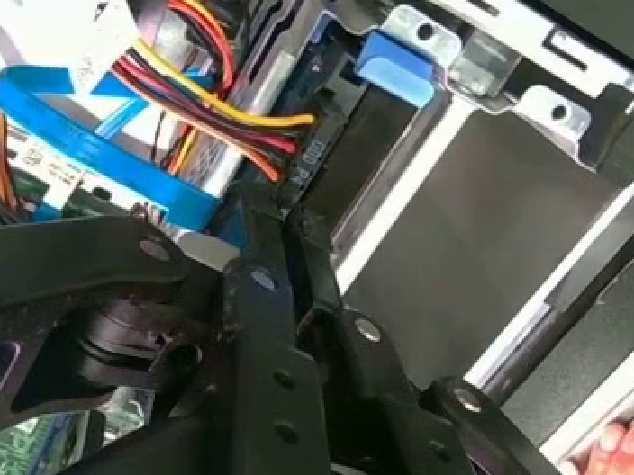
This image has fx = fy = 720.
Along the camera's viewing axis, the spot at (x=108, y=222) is 10.8 centimeters out.
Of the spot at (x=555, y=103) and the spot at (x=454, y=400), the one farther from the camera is the spot at (x=555, y=103).
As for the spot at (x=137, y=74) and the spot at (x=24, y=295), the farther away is the spot at (x=137, y=74).
